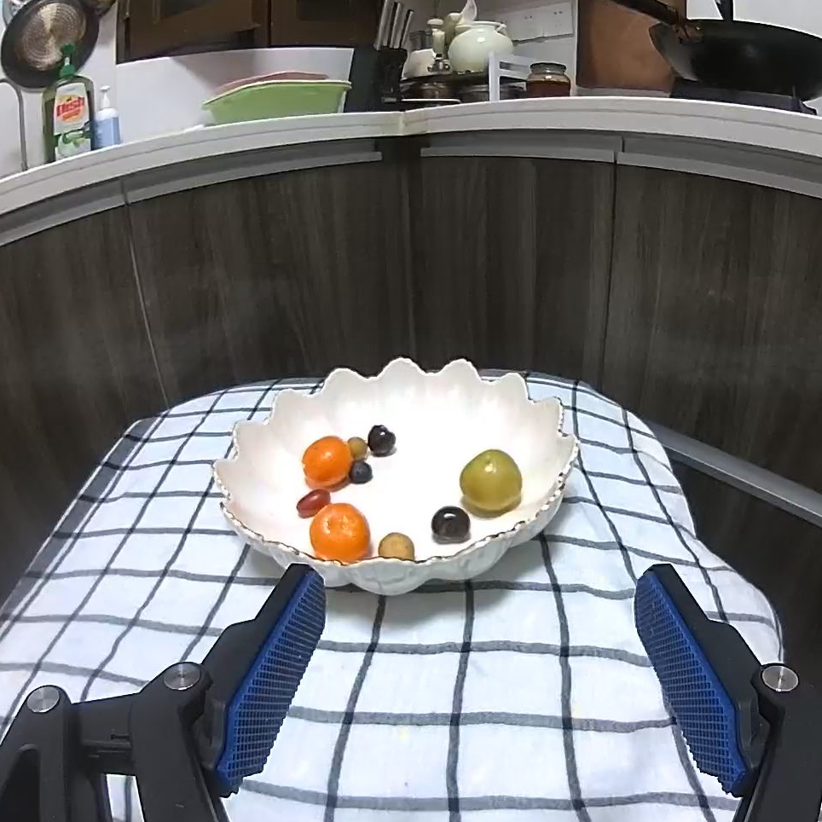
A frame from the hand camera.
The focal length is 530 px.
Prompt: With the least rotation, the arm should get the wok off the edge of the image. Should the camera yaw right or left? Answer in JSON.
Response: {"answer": "left"}

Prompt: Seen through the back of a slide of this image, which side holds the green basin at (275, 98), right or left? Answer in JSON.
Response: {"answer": "right"}

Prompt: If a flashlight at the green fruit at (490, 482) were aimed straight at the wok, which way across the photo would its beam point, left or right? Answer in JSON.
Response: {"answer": "right"}

